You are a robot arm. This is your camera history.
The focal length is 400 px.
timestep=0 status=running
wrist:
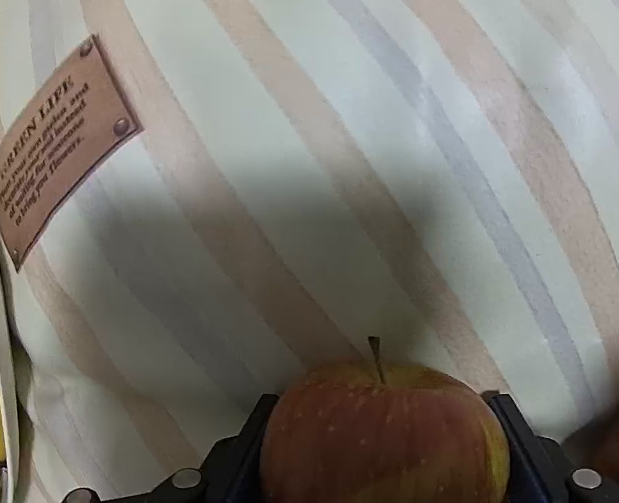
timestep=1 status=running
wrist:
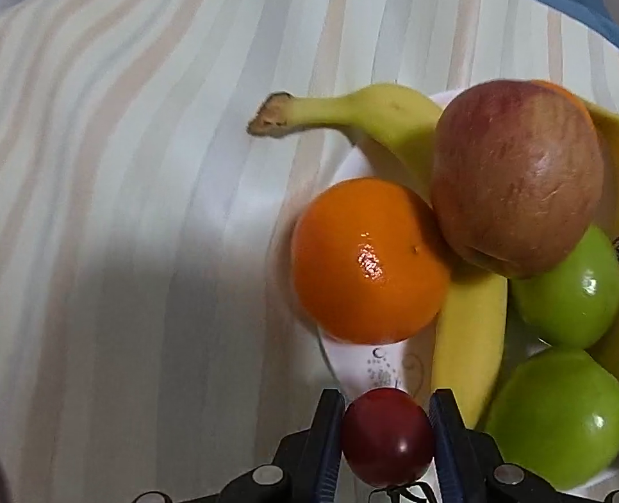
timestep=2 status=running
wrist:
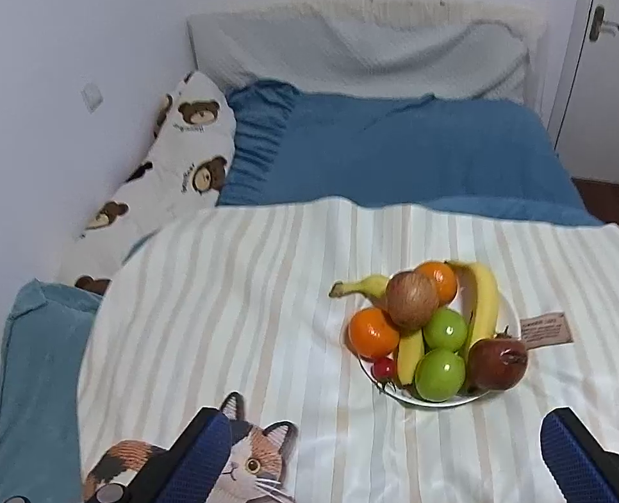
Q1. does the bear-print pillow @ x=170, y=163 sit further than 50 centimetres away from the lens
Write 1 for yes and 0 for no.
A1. 1

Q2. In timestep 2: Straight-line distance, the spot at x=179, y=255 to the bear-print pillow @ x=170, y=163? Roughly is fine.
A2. About 78 centimetres, straight-line.

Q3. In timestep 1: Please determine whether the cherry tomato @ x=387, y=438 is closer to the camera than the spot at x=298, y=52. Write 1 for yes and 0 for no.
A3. 1

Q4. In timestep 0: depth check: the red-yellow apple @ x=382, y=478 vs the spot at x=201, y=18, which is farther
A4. My answer is the spot at x=201, y=18.

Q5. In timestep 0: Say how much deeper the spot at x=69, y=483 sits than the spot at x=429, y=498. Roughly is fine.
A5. The spot at x=69, y=483 sits 3 centimetres further back.

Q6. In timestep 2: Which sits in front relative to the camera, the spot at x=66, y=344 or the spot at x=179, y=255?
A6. I'd say the spot at x=179, y=255.

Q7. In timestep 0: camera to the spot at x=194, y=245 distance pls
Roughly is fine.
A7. Maybe 10 centimetres.

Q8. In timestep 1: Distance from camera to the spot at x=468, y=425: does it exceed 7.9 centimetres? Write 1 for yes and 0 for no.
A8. 1

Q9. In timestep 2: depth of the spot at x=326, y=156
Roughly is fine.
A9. It's roughly 126 centimetres from the lens.

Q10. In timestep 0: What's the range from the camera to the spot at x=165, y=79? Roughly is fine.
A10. It's about 9 centimetres away.

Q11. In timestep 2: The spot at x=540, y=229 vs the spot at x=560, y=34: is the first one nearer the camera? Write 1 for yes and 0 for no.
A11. 1

